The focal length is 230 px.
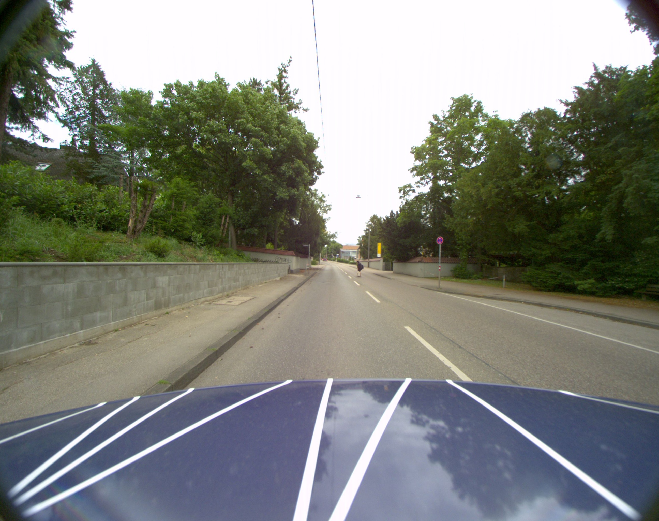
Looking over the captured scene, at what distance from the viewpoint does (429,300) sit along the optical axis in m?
9.78

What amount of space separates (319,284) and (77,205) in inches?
470

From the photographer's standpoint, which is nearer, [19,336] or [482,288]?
[19,336]

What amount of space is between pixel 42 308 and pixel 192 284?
3.36 meters

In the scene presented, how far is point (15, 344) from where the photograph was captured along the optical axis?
287cm

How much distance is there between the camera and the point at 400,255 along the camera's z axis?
84.8 ft

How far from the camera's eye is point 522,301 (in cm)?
996

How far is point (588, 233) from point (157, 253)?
60.6 feet

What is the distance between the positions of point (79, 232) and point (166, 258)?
6.76 feet

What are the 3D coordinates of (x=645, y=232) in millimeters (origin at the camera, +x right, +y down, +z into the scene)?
(12567, -1207, 9242)

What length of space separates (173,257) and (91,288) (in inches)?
171

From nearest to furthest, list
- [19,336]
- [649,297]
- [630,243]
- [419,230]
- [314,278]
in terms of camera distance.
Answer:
[19,336], [649,297], [630,243], [314,278], [419,230]

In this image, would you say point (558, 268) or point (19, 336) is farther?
point (558, 268)

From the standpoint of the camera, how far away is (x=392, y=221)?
26.3m

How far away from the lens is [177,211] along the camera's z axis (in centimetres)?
980

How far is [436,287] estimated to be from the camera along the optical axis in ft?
50.2

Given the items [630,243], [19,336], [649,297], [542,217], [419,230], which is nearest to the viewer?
[19,336]

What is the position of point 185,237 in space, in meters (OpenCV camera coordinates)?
(-6.44, -1.14, 10.25)

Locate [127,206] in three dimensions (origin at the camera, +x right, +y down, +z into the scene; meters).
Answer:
(-6.58, -1.81, 7.50)

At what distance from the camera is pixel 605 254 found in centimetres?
1055

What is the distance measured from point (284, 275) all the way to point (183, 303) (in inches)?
519

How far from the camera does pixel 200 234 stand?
11.6 m
